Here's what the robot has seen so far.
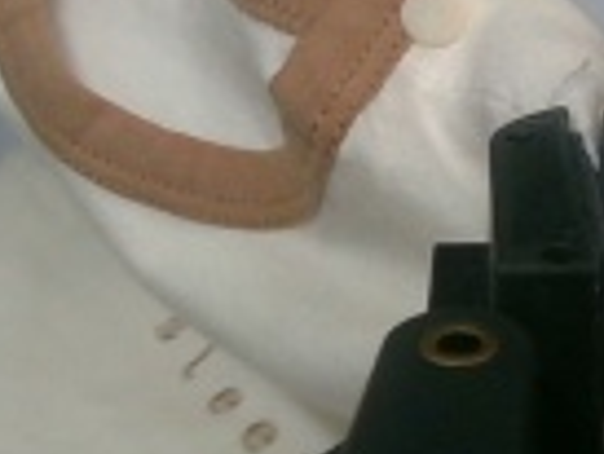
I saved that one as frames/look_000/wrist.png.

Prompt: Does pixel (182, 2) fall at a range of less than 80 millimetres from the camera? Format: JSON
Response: {"result": false}

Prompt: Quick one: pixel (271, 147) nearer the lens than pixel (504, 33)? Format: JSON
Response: {"result": false}

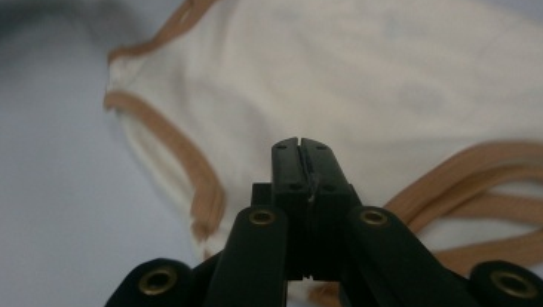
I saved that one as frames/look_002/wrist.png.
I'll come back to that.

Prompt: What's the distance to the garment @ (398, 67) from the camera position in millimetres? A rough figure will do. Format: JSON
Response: {"result_mm": 187}

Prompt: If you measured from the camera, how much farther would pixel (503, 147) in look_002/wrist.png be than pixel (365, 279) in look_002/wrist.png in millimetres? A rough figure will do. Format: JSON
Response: {"result_mm": 84}

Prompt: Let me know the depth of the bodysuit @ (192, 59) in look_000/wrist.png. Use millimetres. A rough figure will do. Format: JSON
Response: {"result_mm": 155}

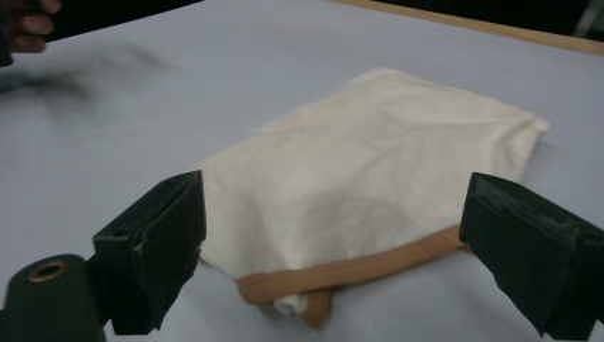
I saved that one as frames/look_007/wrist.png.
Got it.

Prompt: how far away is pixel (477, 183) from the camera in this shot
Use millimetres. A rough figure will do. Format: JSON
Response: {"result_mm": 86}

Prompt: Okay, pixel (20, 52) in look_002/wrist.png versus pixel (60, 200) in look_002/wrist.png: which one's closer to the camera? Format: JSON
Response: {"result": "pixel (60, 200) in look_002/wrist.png"}

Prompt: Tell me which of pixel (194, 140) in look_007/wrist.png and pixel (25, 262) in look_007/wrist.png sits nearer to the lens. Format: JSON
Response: {"result": "pixel (25, 262) in look_007/wrist.png"}

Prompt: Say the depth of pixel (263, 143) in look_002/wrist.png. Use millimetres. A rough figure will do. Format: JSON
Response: {"result_mm": 171}

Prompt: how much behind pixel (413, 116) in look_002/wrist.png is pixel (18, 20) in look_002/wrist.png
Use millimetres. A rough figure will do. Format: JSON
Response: {"result_mm": 119}

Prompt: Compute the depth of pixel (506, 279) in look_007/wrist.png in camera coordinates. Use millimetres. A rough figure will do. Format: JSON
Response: {"result_mm": 76}

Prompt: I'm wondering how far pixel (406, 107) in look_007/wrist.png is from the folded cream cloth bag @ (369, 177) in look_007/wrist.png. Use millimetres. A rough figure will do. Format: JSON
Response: {"result_mm": 78}

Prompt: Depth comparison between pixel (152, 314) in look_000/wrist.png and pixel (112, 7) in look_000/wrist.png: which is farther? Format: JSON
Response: {"result": "pixel (152, 314) in look_000/wrist.png"}

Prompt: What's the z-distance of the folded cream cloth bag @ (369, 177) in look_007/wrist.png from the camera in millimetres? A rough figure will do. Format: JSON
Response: {"result_mm": 180}

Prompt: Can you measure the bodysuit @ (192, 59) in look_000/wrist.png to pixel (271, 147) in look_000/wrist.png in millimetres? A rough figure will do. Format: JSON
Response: {"result_mm": 26}

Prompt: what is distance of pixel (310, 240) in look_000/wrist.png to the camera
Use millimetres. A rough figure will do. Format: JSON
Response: {"result_mm": 141}

